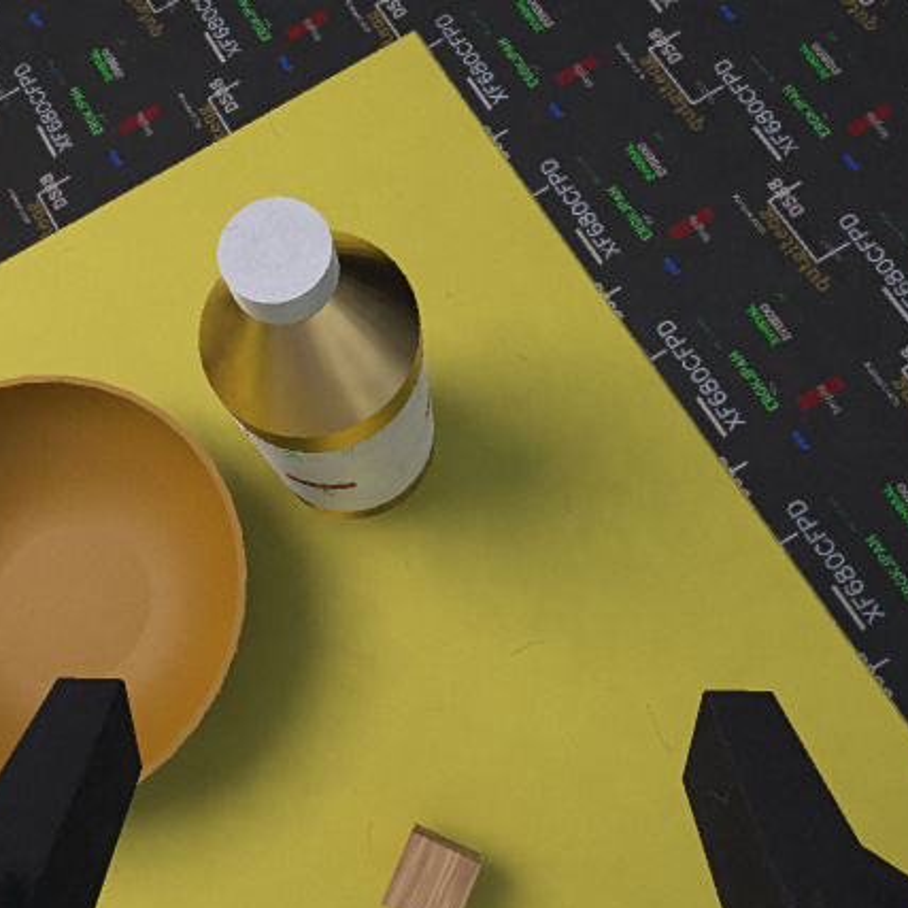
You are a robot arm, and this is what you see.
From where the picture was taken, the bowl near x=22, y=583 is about thirty-nine centimetres away.
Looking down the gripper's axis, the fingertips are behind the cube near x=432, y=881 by twelve centimetres.
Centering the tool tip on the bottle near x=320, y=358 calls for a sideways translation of three centimetres to the left.
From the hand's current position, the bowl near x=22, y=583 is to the left.
